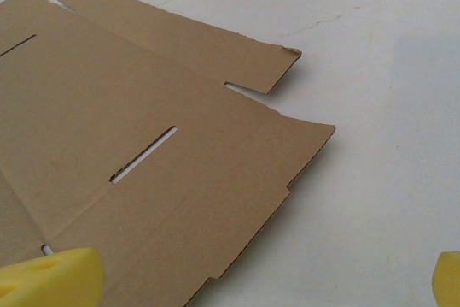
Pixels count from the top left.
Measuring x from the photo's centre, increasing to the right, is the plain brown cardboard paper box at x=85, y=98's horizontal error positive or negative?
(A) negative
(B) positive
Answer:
A
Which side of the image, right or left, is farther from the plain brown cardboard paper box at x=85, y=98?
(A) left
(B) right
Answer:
B
